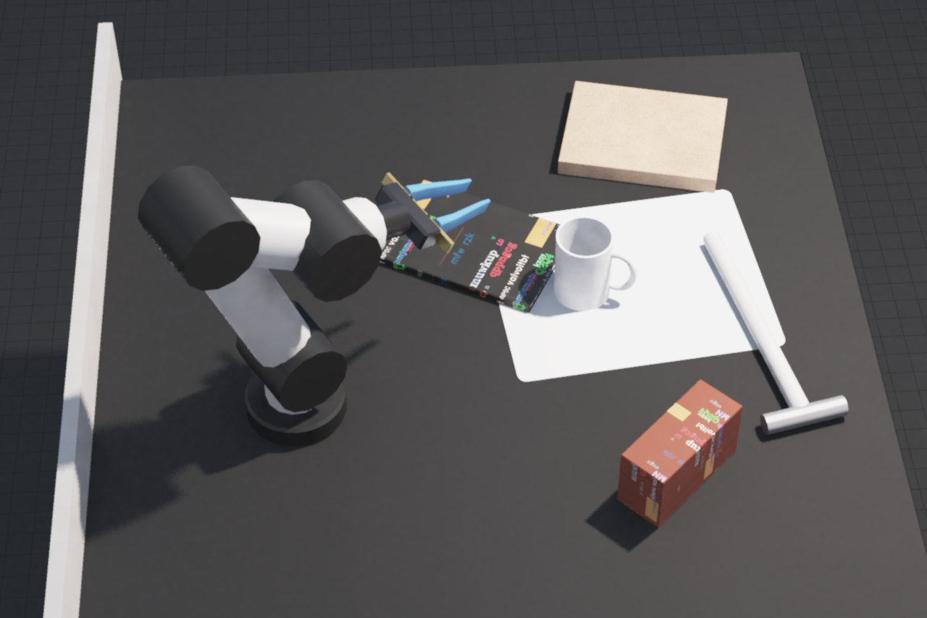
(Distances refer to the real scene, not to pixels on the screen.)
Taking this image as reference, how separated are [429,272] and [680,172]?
39.5 cm

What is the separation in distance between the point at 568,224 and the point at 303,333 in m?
0.425

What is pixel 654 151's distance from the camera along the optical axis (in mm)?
2912

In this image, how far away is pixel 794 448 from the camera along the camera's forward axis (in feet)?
8.507

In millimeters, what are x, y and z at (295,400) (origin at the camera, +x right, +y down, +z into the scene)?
(-209, 114, 2532)

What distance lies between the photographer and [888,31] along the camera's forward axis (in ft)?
14.841

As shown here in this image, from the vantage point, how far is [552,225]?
9.306 feet

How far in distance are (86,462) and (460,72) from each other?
0.888 metres

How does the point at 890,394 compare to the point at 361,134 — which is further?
the point at 890,394

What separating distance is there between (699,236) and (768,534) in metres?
0.505

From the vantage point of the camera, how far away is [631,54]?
4.476 metres

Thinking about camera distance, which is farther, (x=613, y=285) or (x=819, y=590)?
(x=613, y=285)

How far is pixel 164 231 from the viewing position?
226.9 cm

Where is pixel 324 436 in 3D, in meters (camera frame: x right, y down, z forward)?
(-0.178, 0.163, 2.599)

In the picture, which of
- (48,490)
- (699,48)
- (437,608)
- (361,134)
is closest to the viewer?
(437,608)

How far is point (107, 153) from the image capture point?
2.874 m

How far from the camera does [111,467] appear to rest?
257.7cm
